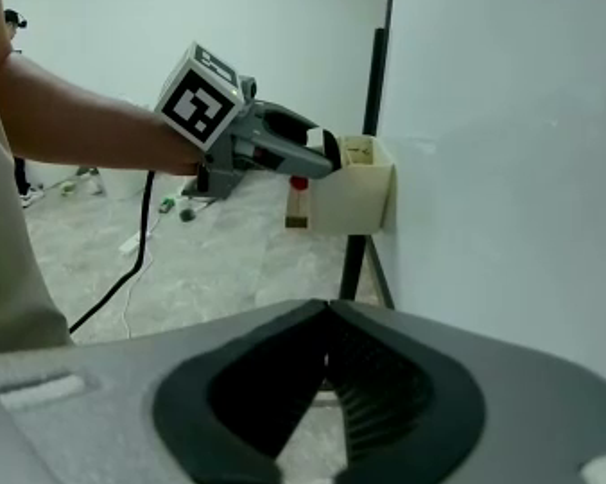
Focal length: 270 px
Question: Depth estimate for the cream holder box, please. No need to be exact.
Answer: around 0.32 metres

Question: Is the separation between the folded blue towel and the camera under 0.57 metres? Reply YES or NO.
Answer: I don't see a folded blue towel.

